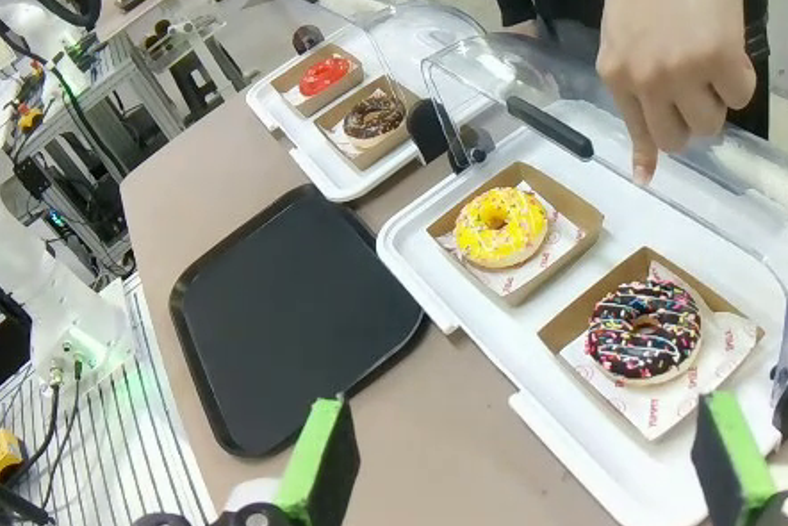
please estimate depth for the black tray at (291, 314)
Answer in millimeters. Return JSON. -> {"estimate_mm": 668}
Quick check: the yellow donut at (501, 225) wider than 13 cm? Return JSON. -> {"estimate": false}
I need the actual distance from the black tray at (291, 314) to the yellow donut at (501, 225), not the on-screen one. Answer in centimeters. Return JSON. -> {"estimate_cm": 24.8}
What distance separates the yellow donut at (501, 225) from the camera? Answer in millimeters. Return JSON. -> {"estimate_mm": 615}
